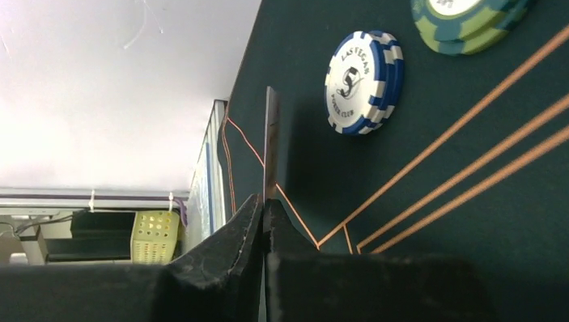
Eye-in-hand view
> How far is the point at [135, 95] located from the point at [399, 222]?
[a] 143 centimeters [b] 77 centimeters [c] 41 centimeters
[c]
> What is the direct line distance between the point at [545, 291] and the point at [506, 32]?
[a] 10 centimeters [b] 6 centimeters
[b]
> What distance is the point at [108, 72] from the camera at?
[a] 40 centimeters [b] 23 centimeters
[a]
